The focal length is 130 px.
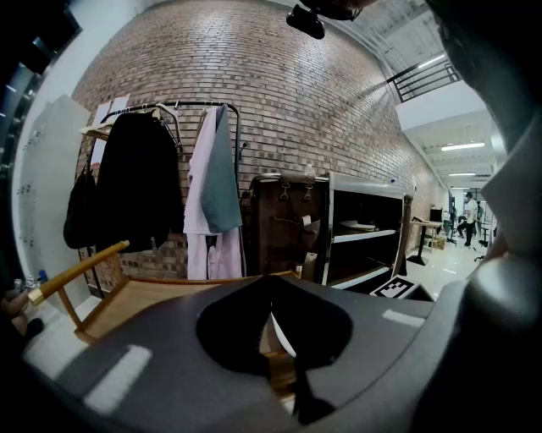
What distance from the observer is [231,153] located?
428 millimetres

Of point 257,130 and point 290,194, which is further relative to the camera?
point 257,130

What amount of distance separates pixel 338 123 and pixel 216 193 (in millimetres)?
1440

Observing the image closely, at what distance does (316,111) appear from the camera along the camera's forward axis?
39.41 inches

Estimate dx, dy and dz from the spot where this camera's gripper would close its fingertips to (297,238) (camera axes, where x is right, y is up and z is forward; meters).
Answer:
(0.099, -0.044, 0.401)

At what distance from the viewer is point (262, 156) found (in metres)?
0.895

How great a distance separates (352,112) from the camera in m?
1.159

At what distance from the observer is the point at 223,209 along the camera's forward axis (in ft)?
1.347

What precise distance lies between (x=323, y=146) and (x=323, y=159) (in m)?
0.124

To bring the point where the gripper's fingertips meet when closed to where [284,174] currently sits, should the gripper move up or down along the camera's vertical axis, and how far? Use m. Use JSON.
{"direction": "up", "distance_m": 0.209}

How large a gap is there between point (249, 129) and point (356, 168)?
1.144 metres

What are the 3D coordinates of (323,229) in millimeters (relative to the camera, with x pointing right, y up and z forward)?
(240, -70, 558)

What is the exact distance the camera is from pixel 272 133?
89.9cm

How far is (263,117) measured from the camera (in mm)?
866

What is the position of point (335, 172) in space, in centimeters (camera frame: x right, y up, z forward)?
(61.0, 40.2, 110.6)

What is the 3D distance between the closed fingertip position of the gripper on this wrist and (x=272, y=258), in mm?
460

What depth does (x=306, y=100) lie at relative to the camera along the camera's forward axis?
3.161 feet

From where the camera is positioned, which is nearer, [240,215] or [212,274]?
[240,215]

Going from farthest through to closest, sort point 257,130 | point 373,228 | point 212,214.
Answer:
point 257,130, point 373,228, point 212,214

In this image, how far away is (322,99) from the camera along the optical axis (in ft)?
3.327

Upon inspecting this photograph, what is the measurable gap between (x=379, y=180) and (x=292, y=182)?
1.630 metres

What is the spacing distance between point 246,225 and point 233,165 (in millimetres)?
493

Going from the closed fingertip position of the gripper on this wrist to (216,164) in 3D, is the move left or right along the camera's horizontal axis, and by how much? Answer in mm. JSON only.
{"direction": "left", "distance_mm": 194}

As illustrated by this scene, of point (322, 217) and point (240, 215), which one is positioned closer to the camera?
point (240, 215)

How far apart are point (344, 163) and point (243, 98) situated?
3.587 ft

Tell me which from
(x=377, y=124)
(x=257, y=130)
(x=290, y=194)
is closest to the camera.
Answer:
(x=290, y=194)

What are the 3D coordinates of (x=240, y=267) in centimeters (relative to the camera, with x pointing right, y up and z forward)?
(-13.1, -23.1, 52.1)
